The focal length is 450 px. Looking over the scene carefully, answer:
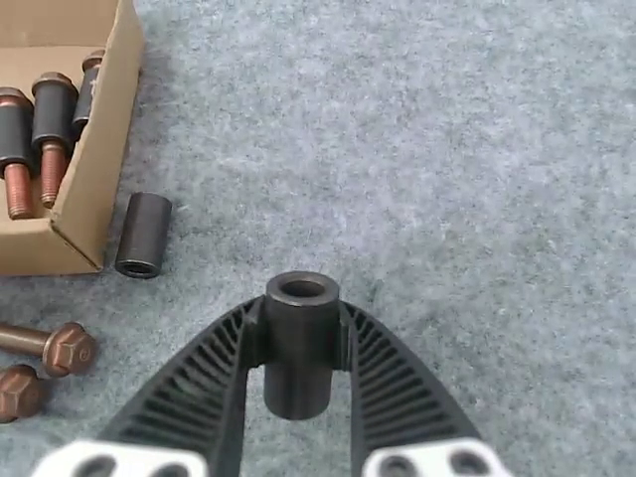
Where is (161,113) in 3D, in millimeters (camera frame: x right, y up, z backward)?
(-92, 73, -271)

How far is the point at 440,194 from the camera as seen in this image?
24.2 centimetres

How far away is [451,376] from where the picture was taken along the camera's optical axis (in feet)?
0.639

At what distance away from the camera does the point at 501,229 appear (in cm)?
23.0

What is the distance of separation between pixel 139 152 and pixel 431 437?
228 millimetres

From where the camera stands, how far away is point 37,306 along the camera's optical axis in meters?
0.212

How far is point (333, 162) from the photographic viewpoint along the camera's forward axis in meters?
0.252

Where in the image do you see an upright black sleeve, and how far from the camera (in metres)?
[299, 358], 0.121 metres

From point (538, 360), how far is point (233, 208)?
16.2cm

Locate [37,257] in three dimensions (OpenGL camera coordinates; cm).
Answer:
(-12.0, -1.0, -19.5)

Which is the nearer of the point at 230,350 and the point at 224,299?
the point at 230,350

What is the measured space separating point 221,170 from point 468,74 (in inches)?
6.81

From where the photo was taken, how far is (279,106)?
0.272 meters

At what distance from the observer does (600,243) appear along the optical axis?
0.224 metres

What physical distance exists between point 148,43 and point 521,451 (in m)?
0.312

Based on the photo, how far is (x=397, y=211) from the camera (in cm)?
23.6

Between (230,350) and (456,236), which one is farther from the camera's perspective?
(456,236)
